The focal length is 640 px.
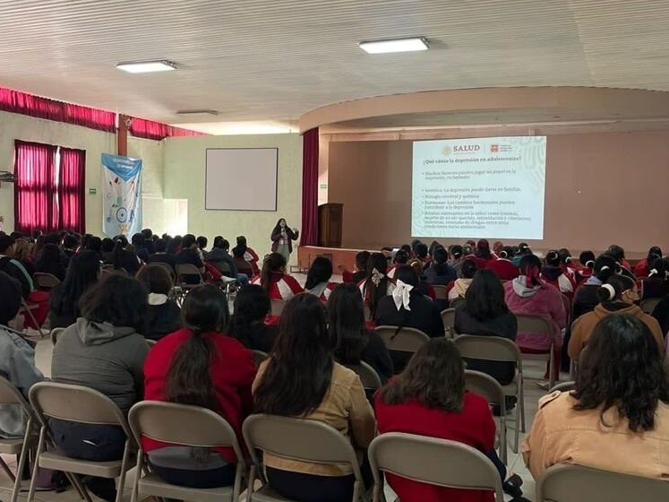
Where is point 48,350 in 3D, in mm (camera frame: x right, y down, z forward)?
(-2751, 962, 6217)

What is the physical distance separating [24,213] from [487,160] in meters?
9.47

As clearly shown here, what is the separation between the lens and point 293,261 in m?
15.4

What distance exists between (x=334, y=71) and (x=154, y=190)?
838cm

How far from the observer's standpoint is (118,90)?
11.4 meters

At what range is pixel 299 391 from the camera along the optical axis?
86.9 inches

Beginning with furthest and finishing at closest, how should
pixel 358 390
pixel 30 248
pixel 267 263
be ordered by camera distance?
pixel 30 248 → pixel 267 263 → pixel 358 390

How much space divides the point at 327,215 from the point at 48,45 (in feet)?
24.5

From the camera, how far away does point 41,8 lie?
22.3 feet

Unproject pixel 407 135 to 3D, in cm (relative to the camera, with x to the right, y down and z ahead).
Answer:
(175, -274, 1530)

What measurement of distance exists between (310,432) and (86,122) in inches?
526

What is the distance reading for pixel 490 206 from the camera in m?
13.8

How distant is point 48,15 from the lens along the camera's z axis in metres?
7.03

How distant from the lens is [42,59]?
9.15 metres

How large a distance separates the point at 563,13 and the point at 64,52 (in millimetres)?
6324

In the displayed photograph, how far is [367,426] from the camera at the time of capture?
229cm

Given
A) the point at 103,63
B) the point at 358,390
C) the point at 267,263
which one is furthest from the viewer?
the point at 103,63

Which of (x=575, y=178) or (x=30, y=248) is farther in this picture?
(x=575, y=178)

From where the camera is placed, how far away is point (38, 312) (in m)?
6.38

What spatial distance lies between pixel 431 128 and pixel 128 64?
7658mm

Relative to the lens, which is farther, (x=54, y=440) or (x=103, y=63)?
(x=103, y=63)

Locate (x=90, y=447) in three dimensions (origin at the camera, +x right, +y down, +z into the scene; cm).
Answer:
(-95, 76, 251)

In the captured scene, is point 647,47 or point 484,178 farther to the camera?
point 484,178
